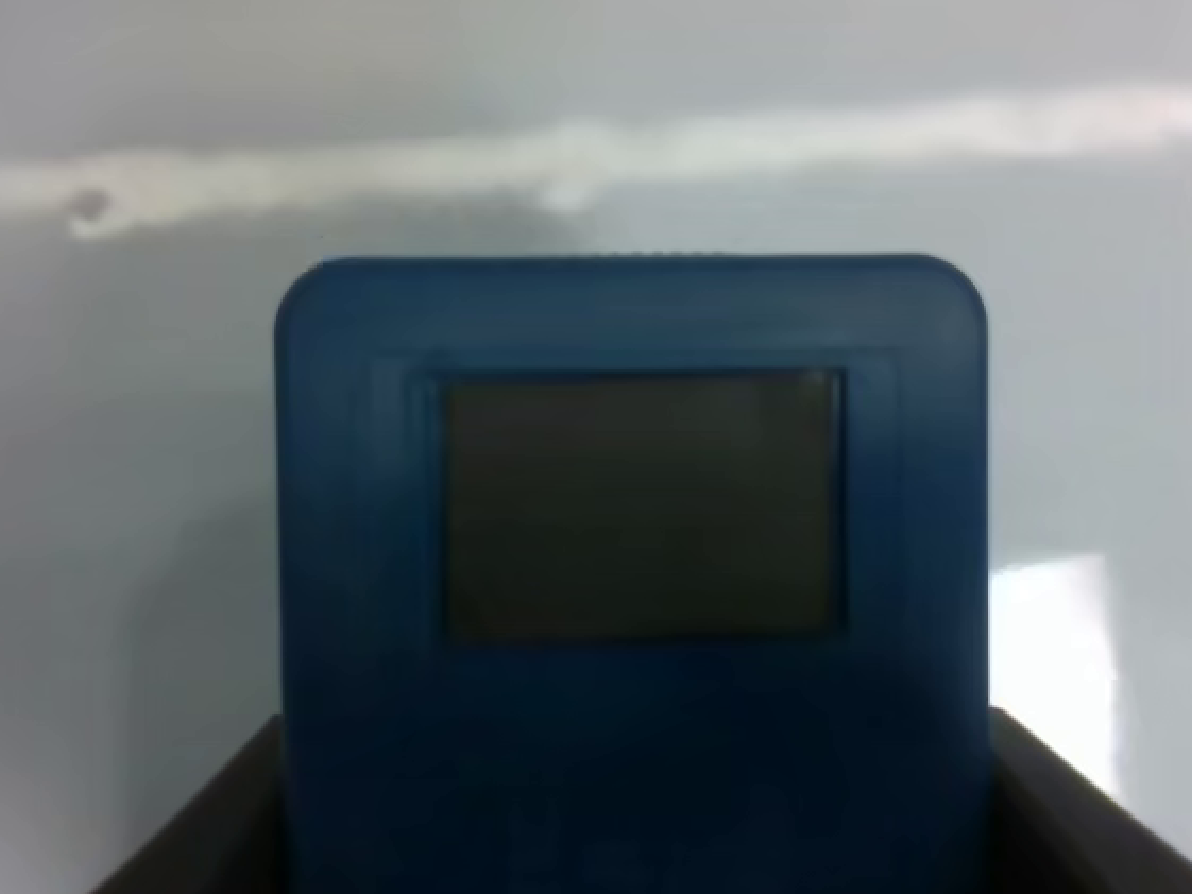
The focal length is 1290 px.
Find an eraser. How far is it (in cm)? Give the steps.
Location: (627, 489)
Edge pixels: (283, 641), (984, 637)
Size in pixels = √((984 - 283)² + (641 - 637)²) = 701 px
Physical size ≈ 5.7 cm
Depth = focal length · physical size / size in pixels = 1290 · 5.7 / 701 = 10.5 cm
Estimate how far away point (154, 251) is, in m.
0.163
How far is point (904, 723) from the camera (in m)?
0.107
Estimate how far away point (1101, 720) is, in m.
0.181
